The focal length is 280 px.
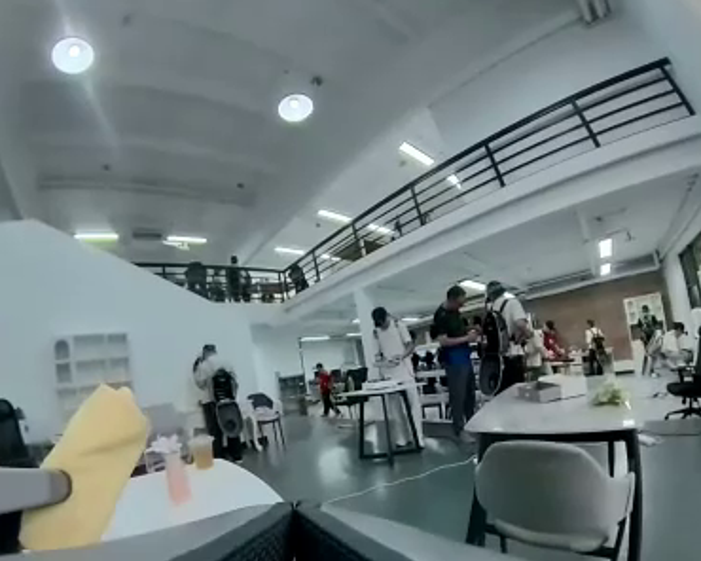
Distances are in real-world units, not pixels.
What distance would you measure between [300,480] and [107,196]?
6.68 metres

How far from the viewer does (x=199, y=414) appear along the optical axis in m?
2.83

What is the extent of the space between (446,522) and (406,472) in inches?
33.43

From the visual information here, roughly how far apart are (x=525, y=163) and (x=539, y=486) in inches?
151.99

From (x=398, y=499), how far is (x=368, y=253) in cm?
421.9

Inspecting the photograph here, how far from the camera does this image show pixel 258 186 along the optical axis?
20.540ft

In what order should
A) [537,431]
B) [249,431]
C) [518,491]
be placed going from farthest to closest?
[249,431], [537,431], [518,491]

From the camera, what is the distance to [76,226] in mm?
5105

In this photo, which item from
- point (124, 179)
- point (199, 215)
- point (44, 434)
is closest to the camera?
point (44, 434)

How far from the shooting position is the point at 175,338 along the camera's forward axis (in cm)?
316.7

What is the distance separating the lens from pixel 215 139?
4.92 meters

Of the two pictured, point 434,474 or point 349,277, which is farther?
point 349,277

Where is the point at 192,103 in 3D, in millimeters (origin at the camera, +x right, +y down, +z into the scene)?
(-2440, -3111, 4175)

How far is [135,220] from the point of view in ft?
18.96

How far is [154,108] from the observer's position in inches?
156.38

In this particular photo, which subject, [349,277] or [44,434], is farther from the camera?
[349,277]

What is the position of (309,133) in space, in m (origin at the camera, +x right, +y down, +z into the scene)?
(-0.695, -2.845, 5.422)

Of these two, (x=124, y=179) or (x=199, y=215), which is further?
(x=199, y=215)

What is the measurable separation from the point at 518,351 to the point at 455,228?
68.35 inches

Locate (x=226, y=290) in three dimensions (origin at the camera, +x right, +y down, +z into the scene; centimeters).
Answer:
(-248.3, 13.5, 544.3)

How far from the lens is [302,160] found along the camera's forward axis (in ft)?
19.55

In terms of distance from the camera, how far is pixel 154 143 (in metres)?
4.49

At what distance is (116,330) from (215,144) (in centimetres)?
396.5
